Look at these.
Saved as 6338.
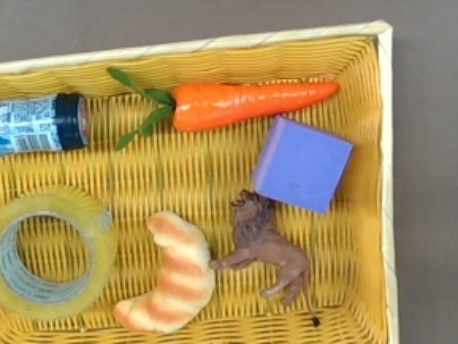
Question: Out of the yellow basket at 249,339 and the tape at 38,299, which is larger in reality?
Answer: The yellow basket.

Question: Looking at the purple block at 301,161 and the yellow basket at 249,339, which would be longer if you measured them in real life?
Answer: The yellow basket.

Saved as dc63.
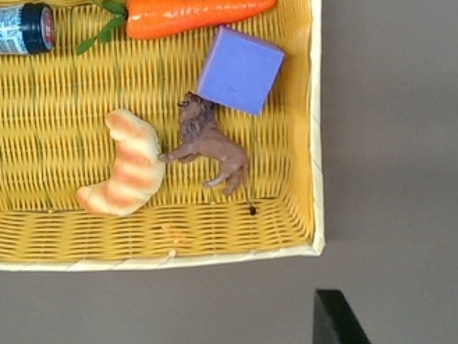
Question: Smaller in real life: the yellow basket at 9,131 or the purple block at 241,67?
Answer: The purple block.

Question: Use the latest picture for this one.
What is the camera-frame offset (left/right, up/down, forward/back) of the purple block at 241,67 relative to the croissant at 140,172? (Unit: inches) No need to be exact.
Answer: Right 4 in, up 4 in, back 2 in.

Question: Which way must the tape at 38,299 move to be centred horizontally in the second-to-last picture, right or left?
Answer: Right.

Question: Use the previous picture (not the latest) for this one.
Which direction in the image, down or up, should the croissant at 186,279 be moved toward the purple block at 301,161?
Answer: Up.

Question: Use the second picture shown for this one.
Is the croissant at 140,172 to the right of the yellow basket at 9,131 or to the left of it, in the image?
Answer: Right.

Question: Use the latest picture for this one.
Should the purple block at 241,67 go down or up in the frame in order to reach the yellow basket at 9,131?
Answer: Down.

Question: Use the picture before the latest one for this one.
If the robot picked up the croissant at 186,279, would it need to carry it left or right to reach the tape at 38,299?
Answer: Left.

